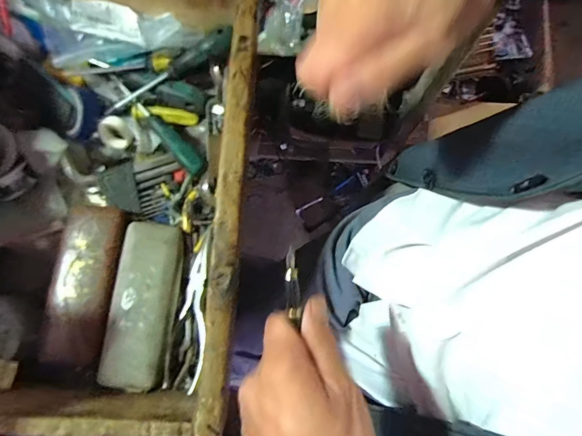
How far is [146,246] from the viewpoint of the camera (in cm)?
35.6

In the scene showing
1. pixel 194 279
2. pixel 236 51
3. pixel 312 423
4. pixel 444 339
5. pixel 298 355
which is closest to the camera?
pixel 312 423

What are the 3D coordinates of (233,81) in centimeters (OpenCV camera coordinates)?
(-4.9, -11.7, 32.1)

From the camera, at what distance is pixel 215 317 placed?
290 millimetres

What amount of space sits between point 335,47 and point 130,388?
329 millimetres

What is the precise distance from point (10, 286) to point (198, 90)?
0.265 meters

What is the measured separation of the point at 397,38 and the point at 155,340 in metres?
0.309

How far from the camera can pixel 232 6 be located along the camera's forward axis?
0.356 meters

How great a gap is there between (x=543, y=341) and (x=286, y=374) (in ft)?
0.518

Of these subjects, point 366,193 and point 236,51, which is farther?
point 366,193

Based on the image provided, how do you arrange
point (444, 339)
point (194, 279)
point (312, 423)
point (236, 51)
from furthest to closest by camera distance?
point (194, 279), point (236, 51), point (444, 339), point (312, 423)

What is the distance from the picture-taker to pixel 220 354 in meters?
0.288

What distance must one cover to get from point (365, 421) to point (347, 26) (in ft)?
0.713

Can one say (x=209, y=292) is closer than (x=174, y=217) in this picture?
Yes

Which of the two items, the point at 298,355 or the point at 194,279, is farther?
the point at 194,279

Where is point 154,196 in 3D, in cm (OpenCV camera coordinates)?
(-14.9, -2.3, 40.5)

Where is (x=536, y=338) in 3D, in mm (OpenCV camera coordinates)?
(153, 76, 232)

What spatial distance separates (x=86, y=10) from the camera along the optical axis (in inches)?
14.00

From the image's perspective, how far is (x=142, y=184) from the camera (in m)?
0.396

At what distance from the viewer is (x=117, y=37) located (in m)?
0.357

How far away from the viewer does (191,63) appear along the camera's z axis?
38.6 cm

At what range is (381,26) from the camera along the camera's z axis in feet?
0.612

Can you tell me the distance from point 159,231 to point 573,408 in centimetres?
34.1
